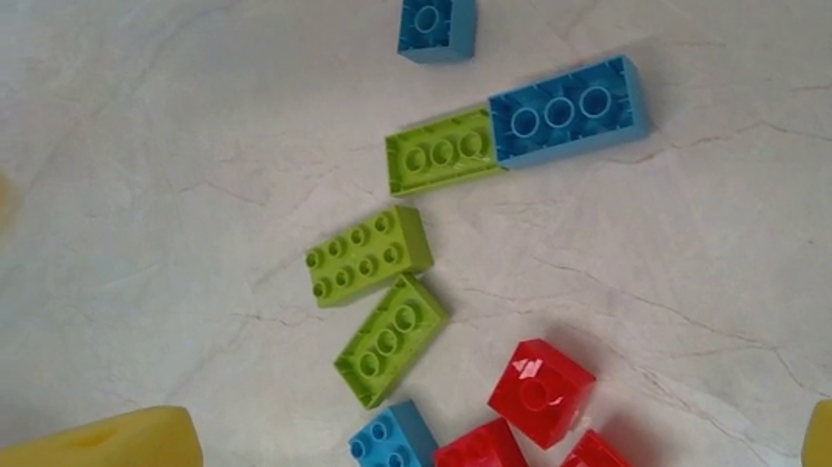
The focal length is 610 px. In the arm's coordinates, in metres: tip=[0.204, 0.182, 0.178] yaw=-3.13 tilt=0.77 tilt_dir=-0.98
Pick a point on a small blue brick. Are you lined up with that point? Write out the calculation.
Small blue brick: pixel (436, 22)
Spot straight below the gripper: (698, 352)
Offset right in the image ≈ -0.106 m
Offset up in the image ≈ 0.153 m
Image right, in the arm's axes = (cos(yaw), sin(yaw)) = (cos(-3.13), sin(-3.13)) = (-1.000, -0.012)
Image up, in the arm's axes = (-sin(yaw), cos(yaw)) = (0.012, -1.000)
Move = offset right × image right + offset up × image up = -0.106 × (-1.000, -0.012) + 0.153 × (0.012, -1.000) = (0.108, -0.152) m
Goal = tip + move = (0.204, 0.182) + (0.108, -0.152) = (0.312, 0.030) m
Distance to move = √(0.108² + (-0.152)²) = 0.186 m
Lined up (within 0.02 m)? 0.186 ≥ 0.02, so no
